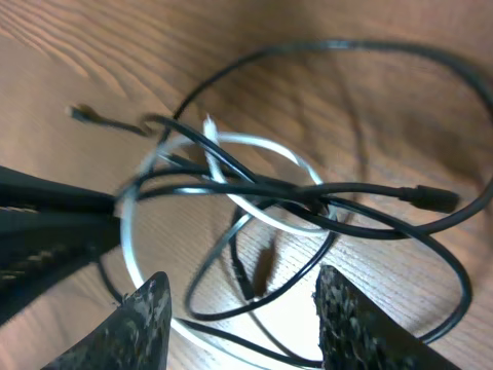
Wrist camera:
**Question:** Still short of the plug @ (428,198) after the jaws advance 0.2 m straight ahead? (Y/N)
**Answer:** N

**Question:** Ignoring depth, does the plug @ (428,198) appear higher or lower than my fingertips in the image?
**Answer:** Higher

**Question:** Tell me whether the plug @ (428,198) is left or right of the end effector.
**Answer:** Right

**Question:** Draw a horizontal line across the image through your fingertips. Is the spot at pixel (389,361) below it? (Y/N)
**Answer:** Y

